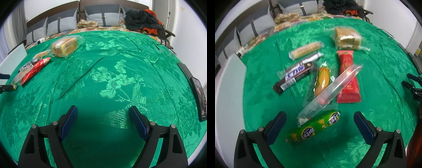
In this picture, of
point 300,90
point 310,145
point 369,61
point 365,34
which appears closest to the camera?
point 310,145

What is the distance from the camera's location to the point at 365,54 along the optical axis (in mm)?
198

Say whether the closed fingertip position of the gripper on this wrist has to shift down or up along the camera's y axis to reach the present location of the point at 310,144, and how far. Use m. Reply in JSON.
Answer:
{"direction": "down", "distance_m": 0.062}

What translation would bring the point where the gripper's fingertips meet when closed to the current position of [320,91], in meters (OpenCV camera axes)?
(0.002, -0.030, 0.006)

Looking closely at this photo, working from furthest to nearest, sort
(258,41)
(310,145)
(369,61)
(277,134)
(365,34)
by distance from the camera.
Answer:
(258,41) > (365,34) > (369,61) > (310,145) > (277,134)

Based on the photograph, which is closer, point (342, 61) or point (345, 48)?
point (342, 61)

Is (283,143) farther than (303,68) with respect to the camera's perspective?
No

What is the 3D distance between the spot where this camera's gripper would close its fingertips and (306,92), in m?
0.045

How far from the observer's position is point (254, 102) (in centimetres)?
15.3

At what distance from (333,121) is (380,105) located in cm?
11.1

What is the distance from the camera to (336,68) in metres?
0.177

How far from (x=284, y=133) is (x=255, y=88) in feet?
0.498

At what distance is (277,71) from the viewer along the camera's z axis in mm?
187

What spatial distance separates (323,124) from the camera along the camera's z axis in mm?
109

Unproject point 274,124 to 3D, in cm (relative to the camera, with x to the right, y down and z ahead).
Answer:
(-5.1, 4.1, 7.3)

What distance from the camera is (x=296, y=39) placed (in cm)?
25.8

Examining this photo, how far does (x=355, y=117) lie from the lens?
0.339 ft

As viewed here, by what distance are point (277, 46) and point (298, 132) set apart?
0.304m

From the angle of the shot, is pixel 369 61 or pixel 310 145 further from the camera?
pixel 369 61

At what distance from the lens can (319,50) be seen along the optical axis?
0.210 meters

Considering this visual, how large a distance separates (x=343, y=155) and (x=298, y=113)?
115mm

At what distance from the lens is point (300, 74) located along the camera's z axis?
0.158 m

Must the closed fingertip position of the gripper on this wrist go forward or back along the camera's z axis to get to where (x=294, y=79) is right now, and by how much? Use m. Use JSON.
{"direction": "forward", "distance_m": 0.025}

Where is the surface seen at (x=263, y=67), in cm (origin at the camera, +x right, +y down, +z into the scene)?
(-18.0, -6.8, 20.5)

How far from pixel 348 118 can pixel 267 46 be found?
395 mm

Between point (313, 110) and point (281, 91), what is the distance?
3.28 inches

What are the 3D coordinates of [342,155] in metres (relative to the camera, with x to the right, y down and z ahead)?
(0.041, 0.116, 0.098)
